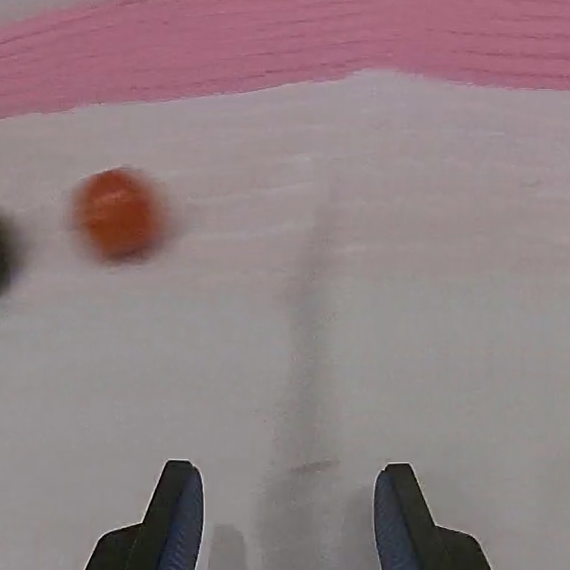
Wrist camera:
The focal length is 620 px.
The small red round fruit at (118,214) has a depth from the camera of 20.2 centimeters.
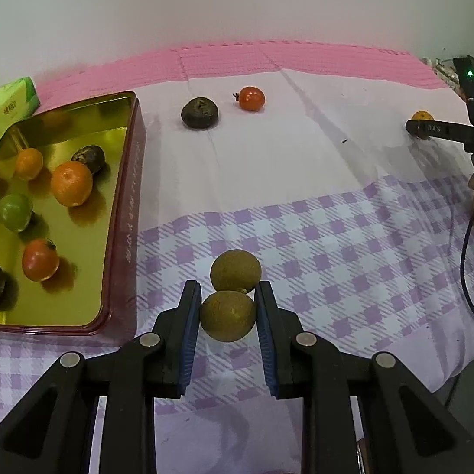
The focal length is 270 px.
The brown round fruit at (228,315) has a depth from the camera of 10.4 centimeters.
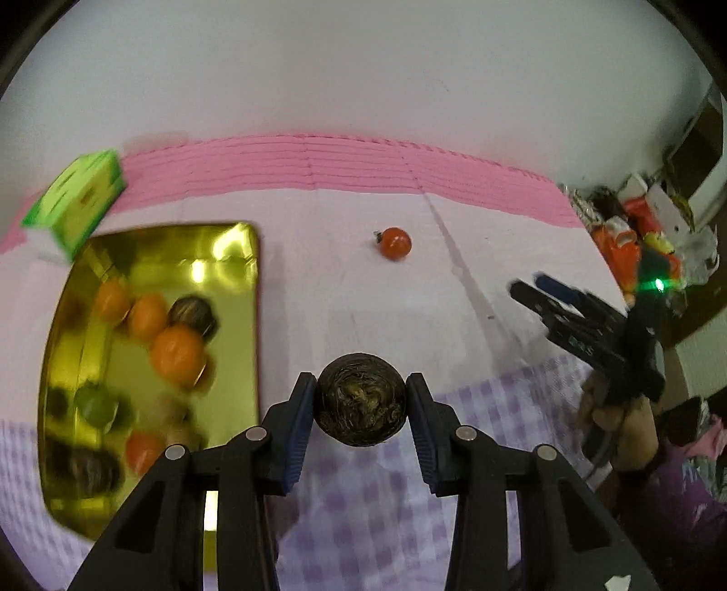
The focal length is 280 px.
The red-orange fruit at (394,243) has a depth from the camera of 26.8 centimeters.
